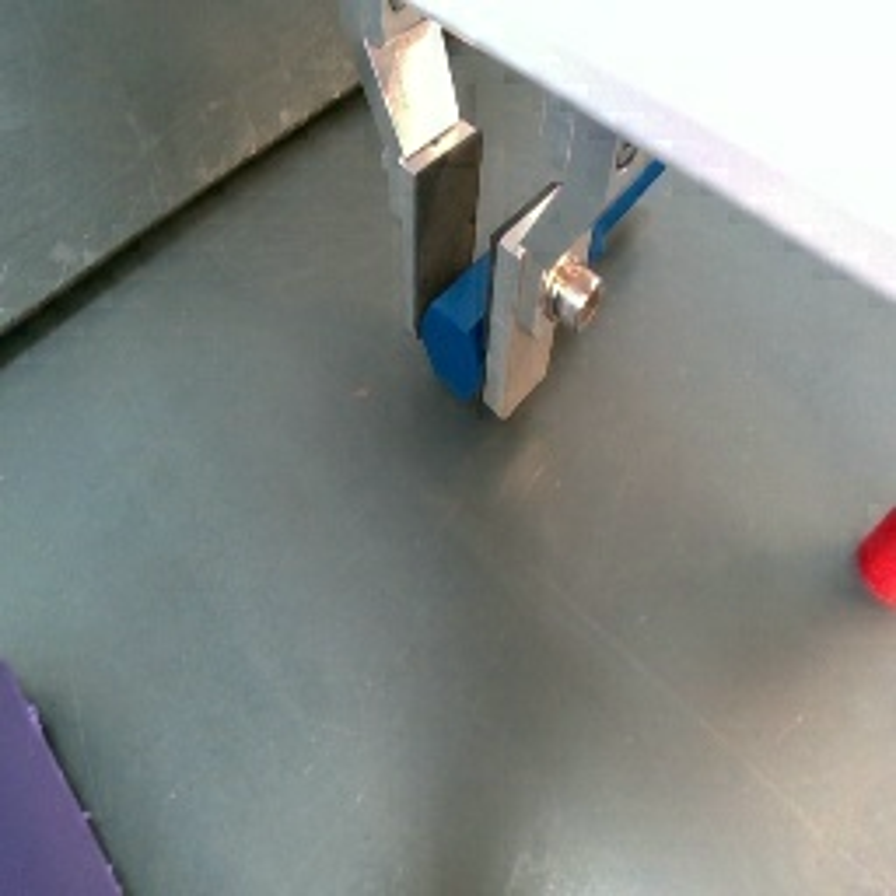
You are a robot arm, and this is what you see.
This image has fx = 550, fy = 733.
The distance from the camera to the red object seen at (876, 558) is 127 millimeters.
